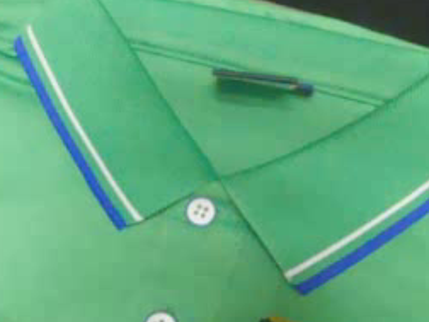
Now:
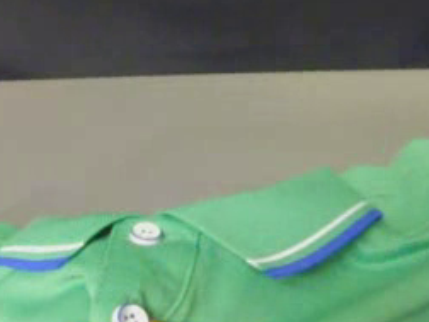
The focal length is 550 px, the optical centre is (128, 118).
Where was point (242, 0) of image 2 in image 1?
out of view
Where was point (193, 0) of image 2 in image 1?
out of view
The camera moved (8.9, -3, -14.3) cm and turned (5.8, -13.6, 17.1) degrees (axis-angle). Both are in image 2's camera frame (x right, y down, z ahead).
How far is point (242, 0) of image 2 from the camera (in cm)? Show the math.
Match in image 1: out of view, so can't triangulate
Estimated depth ≈ 70.3 cm
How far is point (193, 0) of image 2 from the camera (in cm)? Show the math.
Match in image 1: out of view, so can't triangulate
Estimated depth ≈ 71.6 cm
